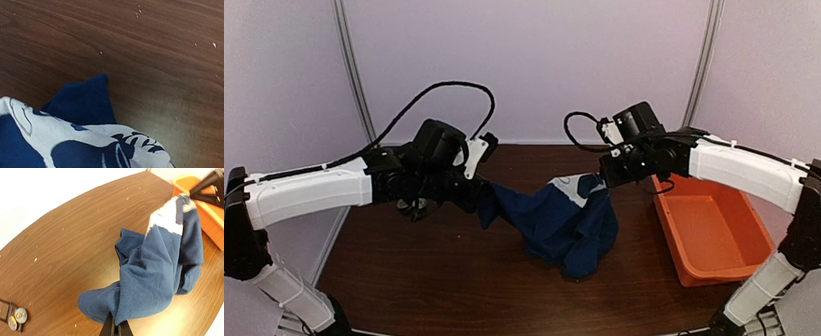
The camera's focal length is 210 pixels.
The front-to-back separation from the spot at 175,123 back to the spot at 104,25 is 6.5 cm.
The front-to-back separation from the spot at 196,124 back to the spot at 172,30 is 5.2 cm.
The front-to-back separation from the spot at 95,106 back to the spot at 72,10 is 7.0 cm.
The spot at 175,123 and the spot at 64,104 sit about 15.6 cm from each other.
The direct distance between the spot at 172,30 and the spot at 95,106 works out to 16.9 cm.
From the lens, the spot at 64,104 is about 29.4 cm away.
